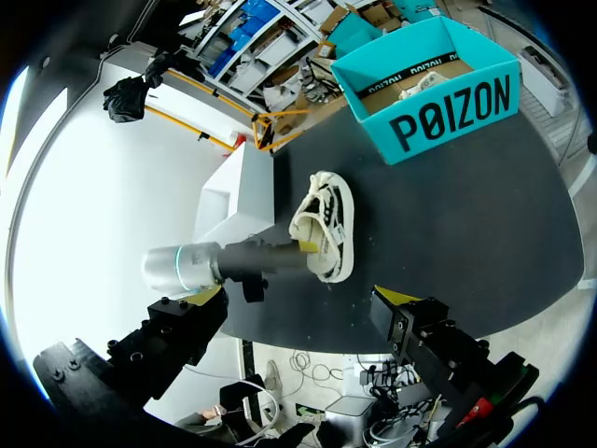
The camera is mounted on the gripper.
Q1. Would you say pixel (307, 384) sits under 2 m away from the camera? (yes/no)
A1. Yes

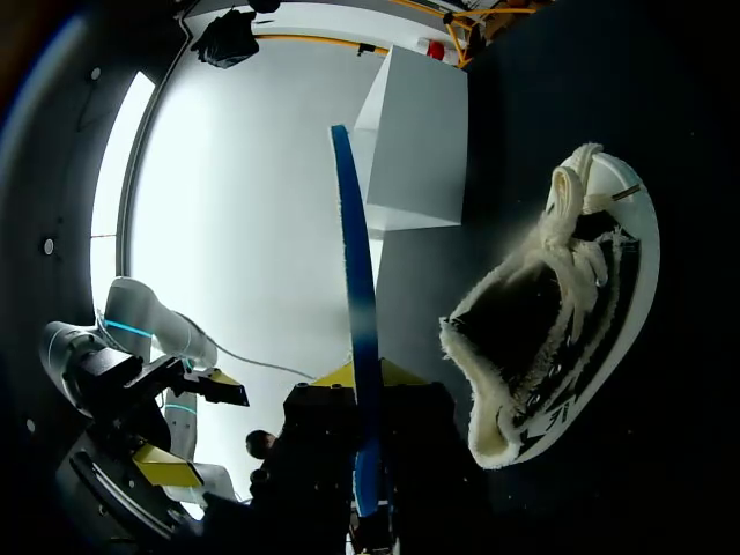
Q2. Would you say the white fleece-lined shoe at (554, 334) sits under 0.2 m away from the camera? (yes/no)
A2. Yes

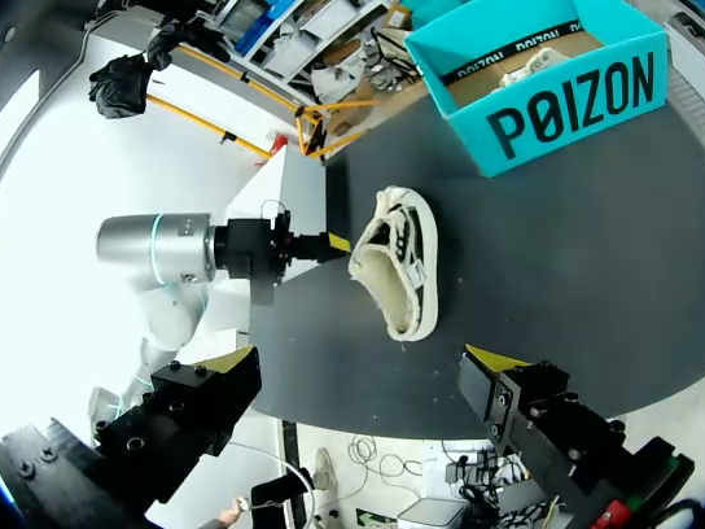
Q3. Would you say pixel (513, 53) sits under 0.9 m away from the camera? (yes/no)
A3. Yes

